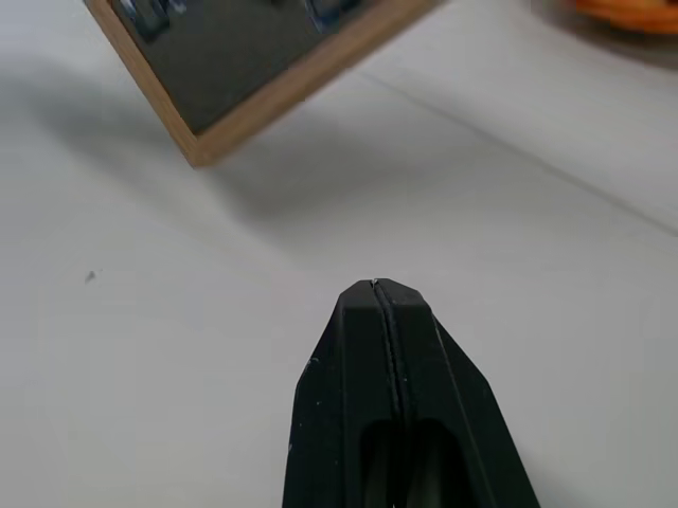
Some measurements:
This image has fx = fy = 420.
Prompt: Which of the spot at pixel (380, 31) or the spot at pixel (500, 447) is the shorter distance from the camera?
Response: That would be the spot at pixel (500, 447).

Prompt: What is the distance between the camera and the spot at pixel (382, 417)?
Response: About 0.058 m.

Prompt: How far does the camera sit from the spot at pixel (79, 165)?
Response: 0.245 m or so.

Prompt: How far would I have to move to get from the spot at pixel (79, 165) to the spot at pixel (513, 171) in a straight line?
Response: It's about 0.260 m.

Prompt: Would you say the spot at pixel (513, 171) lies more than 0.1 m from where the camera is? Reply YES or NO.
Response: YES

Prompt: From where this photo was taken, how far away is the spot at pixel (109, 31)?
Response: Around 0.174 m.

